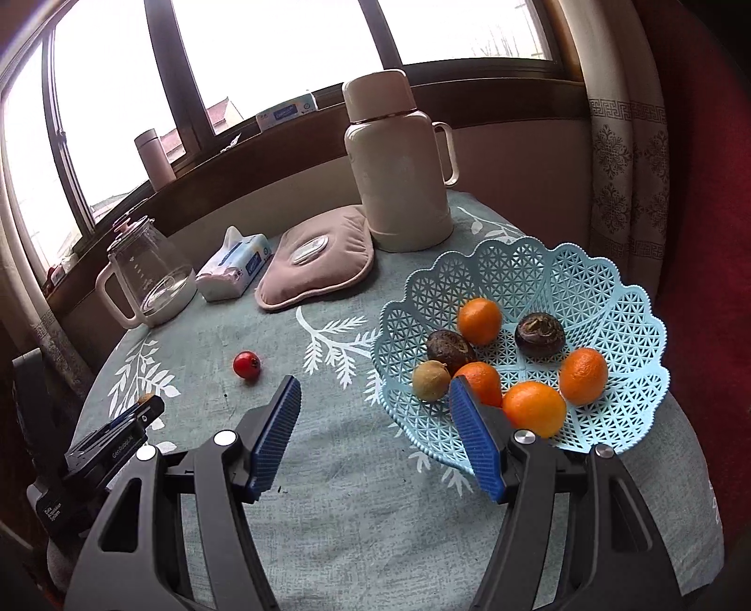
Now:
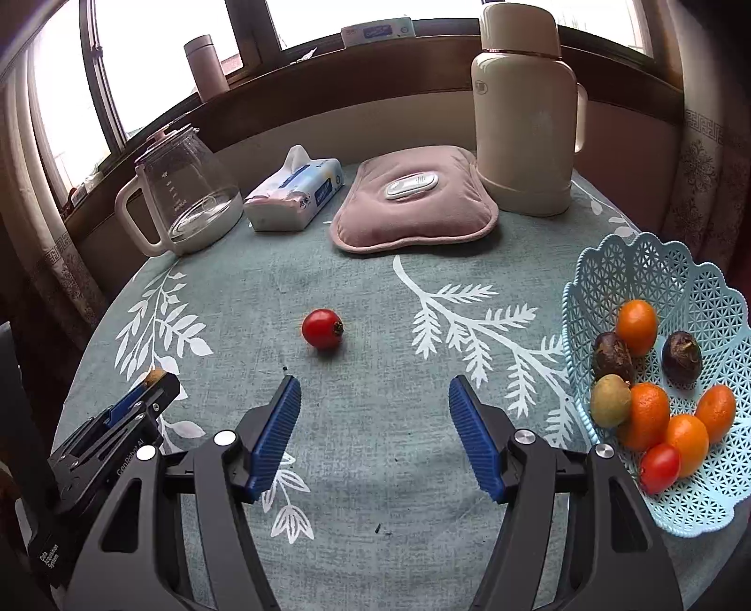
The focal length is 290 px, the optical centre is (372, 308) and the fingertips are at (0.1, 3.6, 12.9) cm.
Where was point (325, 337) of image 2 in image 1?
[247, 370]
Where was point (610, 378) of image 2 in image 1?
[424, 363]
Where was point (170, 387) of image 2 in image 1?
[156, 405]
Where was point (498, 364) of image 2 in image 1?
[360, 371]
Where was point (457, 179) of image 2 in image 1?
[342, 237]
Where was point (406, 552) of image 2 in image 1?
[297, 505]
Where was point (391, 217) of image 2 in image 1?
[294, 278]
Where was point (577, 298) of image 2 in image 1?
[407, 311]
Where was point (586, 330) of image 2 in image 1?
[424, 333]
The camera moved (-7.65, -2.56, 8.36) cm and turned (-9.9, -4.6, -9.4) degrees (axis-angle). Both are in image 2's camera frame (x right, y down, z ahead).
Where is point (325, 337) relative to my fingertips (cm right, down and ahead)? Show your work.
Match in image 1: (247, 370)
Lens distortion: too large to triangulate
Depth ~ 20.2 cm
Right of the camera = (x - centre x) * depth / focal length = (325 - 372) * 20.2 / 290 = -3.3 cm
Down from the camera = (y - centre y) * depth / focal length = (337 - 308) * 20.2 / 290 = 2.0 cm
Offset = (right, down, depth) - fingertips = (-3.3, 2.0, 20.2) - (0.1, 3.6, 12.9) = (-3.4, -1.6, 7.3) cm
If I closed now, would that point be between the fingertips? no
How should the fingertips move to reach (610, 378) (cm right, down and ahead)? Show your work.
Match in image 1: (424, 363)
Lens distortion: too large to triangulate
Depth ~ 10.9 cm
Right of the camera ~ 12.4 cm
Down from the camera ~ 3.6 cm
Offset = (right, down, depth) - fingertips = (12.4, 3.6, 10.9) - (0.1, 3.6, 12.9) = (12.3, 0.0, -2.0) cm
If I closed now, would that point be between the fingertips? no
